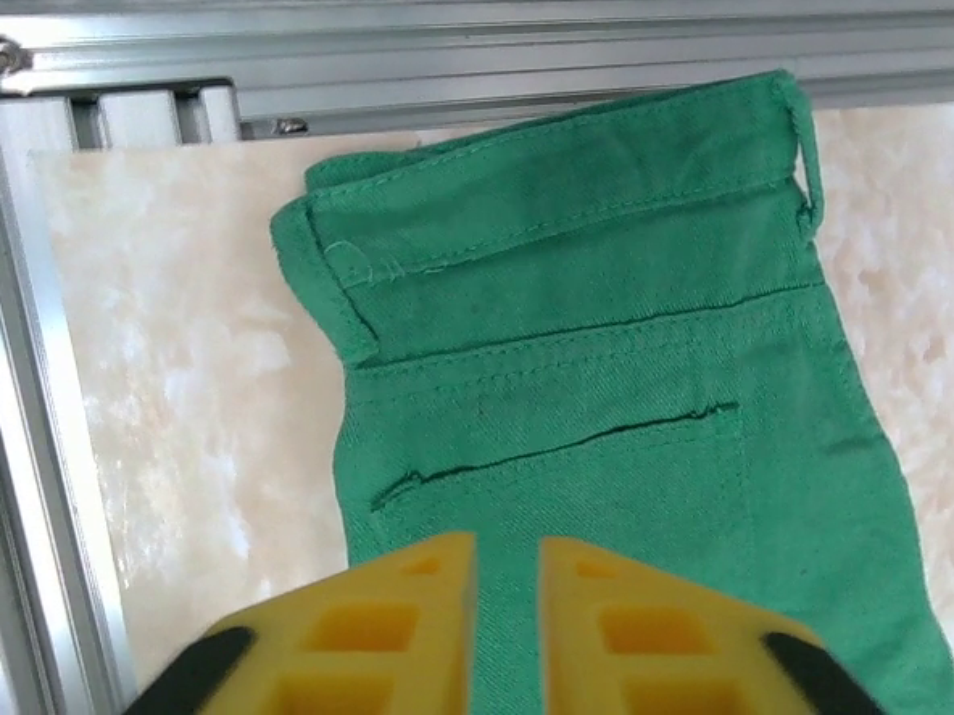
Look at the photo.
the green fabric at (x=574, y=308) separation from fingertips = 5.1 inches.
